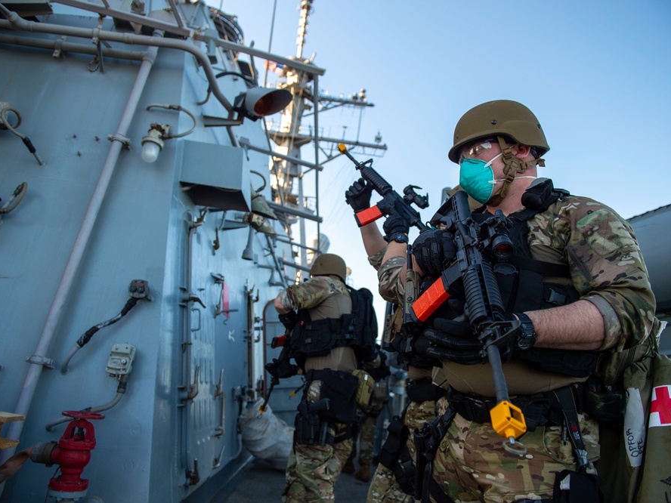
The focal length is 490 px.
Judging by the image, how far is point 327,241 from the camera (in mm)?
12907

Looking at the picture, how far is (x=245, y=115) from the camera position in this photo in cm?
354

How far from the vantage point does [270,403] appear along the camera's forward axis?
570 cm

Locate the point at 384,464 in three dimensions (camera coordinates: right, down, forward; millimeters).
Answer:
(294, 1290, 2965)

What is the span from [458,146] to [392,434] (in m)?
1.92

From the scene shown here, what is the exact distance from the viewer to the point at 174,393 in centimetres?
267

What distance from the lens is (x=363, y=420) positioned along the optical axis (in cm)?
546

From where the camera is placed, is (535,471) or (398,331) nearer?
(535,471)

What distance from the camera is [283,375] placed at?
4158mm

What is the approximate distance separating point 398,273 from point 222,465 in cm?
227

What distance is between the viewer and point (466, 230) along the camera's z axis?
5.22 feet

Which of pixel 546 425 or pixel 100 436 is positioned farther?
pixel 100 436

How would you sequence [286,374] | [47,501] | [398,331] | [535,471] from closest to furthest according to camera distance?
[535,471] < [47,501] < [398,331] < [286,374]

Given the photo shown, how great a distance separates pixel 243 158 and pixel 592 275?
2.32 meters

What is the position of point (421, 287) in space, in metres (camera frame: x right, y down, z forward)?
(0.32, 0.13, 1.82)

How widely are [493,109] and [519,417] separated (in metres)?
1.25

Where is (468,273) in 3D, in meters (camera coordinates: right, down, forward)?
(0.39, 0.07, 1.44)

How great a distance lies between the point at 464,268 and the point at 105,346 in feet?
6.17

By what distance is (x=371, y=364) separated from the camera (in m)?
4.93

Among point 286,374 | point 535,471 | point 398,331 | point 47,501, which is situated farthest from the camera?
point 286,374

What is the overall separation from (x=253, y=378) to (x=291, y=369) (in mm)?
500

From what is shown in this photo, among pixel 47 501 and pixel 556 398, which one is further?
pixel 47 501

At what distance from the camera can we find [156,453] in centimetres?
239
